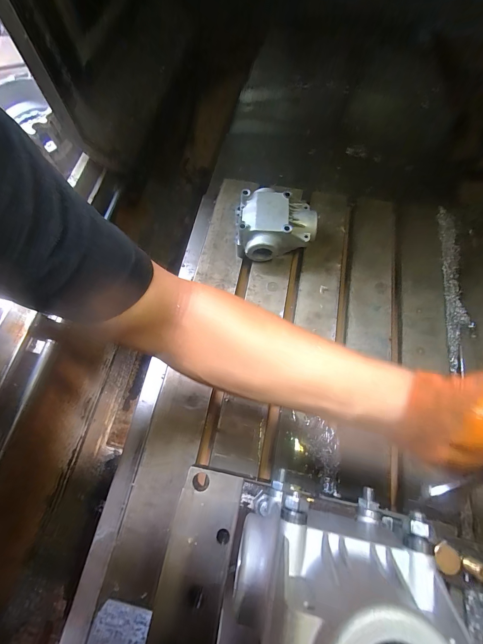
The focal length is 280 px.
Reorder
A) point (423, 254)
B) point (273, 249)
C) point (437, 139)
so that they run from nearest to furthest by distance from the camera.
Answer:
point (273, 249), point (423, 254), point (437, 139)

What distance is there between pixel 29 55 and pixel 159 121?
0.74 m

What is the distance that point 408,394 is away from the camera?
20.7cm

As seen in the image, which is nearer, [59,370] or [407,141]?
[59,370]

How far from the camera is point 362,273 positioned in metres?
0.58

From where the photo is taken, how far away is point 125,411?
100.5 centimetres

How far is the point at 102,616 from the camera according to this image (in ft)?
1.94

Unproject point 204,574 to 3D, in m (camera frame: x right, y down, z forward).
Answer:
(-0.039, 0.264, 0.294)

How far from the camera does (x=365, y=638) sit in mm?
120

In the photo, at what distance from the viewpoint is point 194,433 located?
46.2cm

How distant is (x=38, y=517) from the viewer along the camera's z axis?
31.63 inches

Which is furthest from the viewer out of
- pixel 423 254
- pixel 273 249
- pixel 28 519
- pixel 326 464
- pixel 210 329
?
pixel 28 519

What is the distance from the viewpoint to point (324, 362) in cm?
24.2

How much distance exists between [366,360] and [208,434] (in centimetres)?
31.7

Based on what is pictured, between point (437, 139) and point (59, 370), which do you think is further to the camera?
point (437, 139)

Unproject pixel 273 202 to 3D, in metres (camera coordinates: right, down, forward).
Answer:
(0.061, -0.226, 0.537)

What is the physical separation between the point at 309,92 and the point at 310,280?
66.8 centimetres

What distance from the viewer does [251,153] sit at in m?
0.87

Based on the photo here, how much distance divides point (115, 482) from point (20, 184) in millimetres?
522

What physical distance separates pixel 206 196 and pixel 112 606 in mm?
998

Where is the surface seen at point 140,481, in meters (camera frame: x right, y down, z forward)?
(-0.156, 0.246, 0.435)

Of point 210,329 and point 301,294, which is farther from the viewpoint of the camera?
point 301,294

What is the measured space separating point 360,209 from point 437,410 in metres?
0.55
